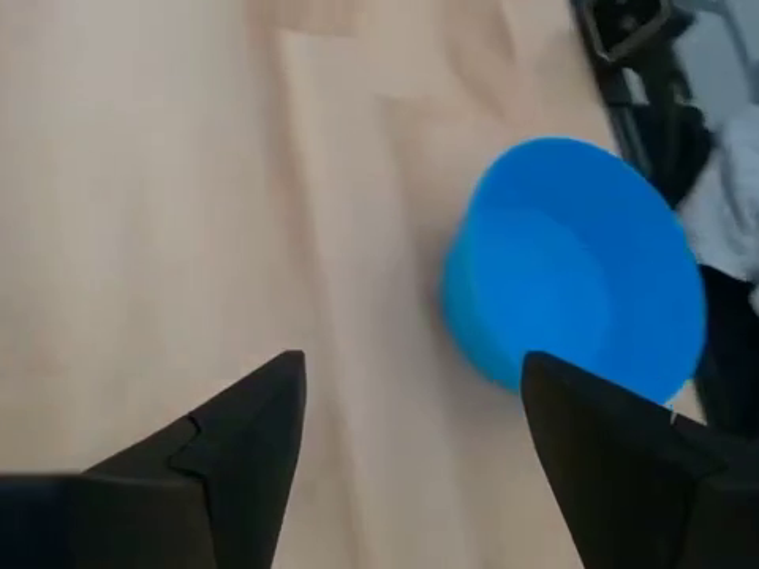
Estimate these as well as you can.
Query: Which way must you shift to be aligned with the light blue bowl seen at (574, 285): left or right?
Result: Right
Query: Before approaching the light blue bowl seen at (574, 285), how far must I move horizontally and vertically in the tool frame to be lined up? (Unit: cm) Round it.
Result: Right 9 cm; down 3 cm
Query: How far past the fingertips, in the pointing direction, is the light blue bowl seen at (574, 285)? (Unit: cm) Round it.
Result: 14 cm
